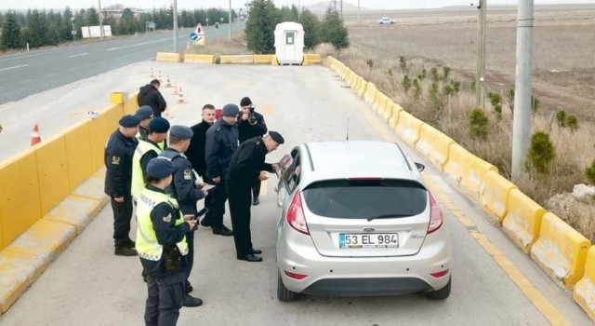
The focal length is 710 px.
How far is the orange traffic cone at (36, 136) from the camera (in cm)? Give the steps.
Endpoints: (36, 123), (34, 145)
Physical size ≈ 36.3 cm
Size in the image = √((36 − 34)² + (145 − 123)²) = 22 px
Distance from the camera = focal length × physical size / size in the image = 710 × 36.3 / 22 = 1171.5 cm
